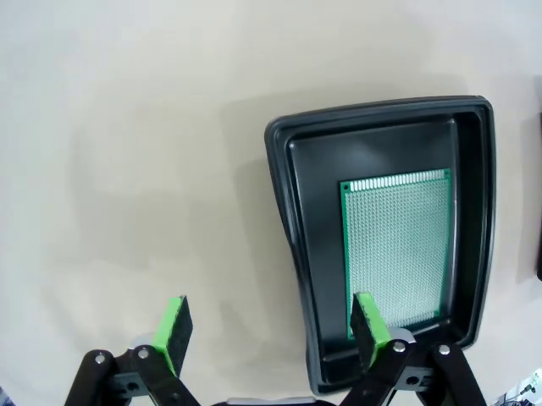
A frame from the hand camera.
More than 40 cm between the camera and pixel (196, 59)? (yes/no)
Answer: no
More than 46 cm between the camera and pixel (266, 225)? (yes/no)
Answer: no
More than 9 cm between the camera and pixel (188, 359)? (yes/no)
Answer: yes
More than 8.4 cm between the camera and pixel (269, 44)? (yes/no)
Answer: yes
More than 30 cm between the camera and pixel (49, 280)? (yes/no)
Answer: no
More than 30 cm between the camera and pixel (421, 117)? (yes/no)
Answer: no
